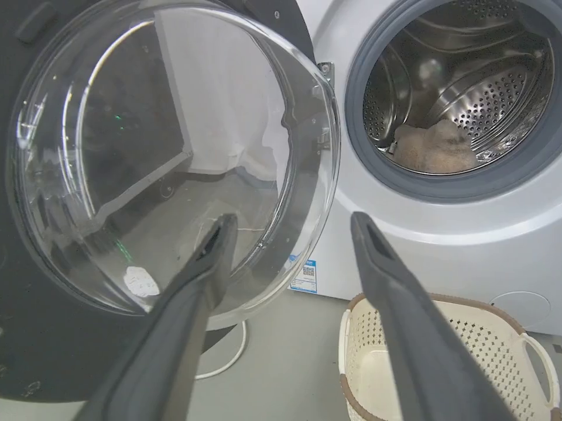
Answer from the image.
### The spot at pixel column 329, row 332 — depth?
Roughly 65.1 cm from the viewpoint.

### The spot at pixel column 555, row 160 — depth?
Roughly 39.8 cm from the viewpoint.

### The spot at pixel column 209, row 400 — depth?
Roughly 56.6 cm from the viewpoint.

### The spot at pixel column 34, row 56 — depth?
Roughly 16.7 cm from the viewpoint.

